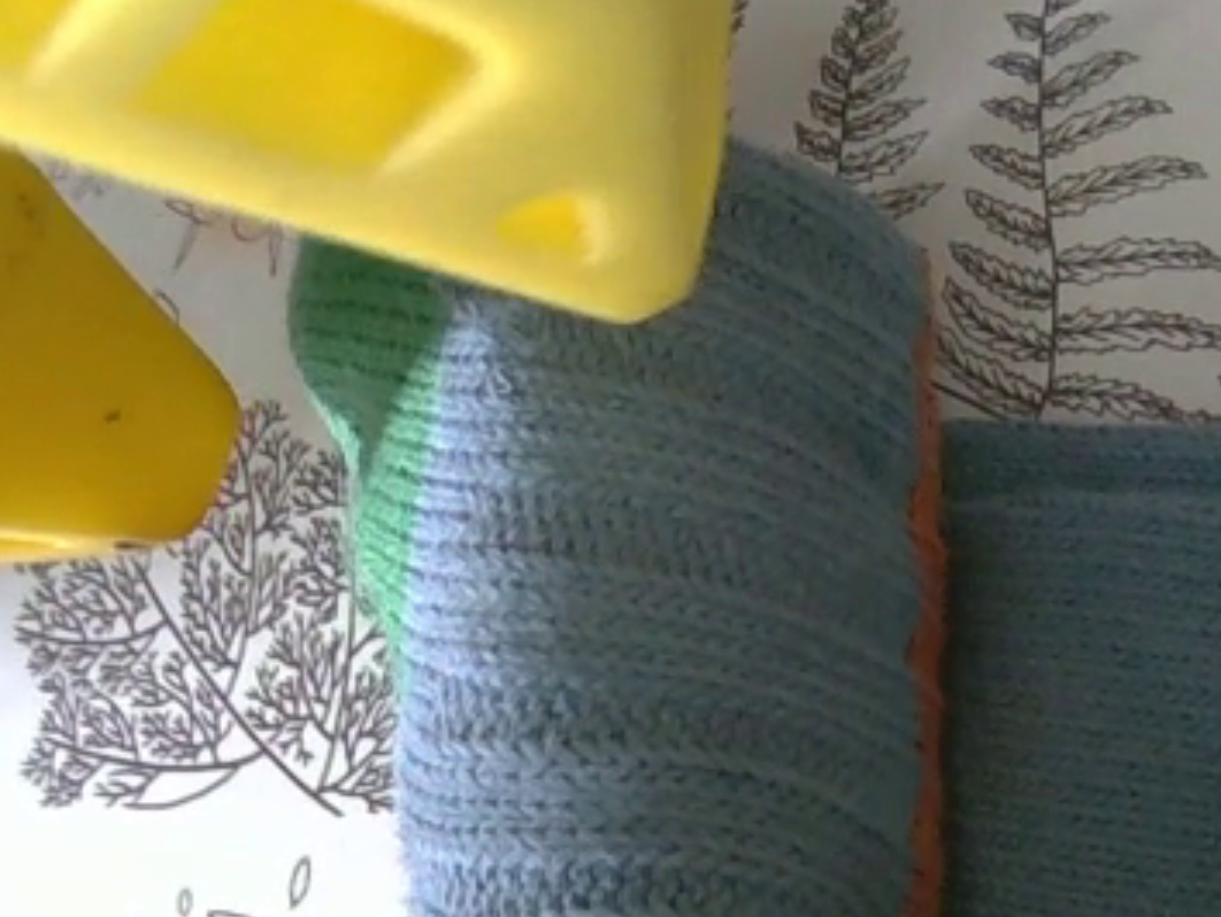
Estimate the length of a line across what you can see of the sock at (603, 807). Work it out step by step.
Physical span ≈ 3.6 cm
Edge pixels: (404, 848), (915, 745)
Apparent span = √((915 - 404)² + (848 - 745)²) = 521 px
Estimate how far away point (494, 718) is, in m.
0.084
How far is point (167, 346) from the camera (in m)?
0.106
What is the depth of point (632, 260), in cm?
6.1
